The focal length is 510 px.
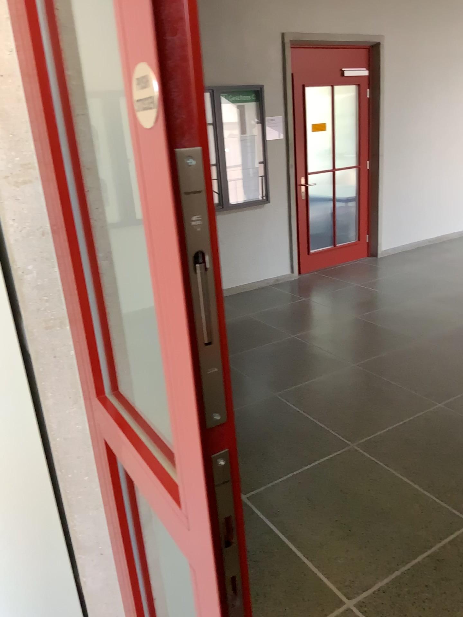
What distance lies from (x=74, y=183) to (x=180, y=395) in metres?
0.53

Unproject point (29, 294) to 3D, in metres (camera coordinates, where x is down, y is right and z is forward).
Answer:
(-0.02, -0.43, 1.10)

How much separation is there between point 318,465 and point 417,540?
0.60 m

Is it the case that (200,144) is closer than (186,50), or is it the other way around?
(186,50)

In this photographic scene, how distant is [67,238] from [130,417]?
356 mm

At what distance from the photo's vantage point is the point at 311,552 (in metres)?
2.01

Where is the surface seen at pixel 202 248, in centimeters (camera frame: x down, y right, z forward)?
(-6, -3, 55)

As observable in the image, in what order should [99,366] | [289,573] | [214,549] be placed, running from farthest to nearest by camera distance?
[289,573] > [99,366] > [214,549]

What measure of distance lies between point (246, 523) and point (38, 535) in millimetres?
1071

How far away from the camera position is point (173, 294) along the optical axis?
56 centimetres

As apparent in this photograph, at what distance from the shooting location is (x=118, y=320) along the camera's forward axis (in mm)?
1145

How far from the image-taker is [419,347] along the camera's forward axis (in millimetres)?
3746

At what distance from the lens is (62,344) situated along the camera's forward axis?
1117 mm

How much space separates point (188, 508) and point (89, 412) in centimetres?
44

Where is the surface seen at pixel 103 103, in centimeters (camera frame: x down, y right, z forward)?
(-44, -28, 114)

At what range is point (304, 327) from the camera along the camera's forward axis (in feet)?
14.1

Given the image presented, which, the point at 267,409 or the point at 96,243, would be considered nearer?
the point at 96,243

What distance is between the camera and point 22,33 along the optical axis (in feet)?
2.98

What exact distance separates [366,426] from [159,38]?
8.64ft

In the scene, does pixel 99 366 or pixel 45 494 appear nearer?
pixel 99 366

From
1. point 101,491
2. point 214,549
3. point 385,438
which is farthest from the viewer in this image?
point 385,438

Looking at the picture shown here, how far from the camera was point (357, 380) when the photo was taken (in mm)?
3322

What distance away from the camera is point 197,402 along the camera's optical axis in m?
0.60
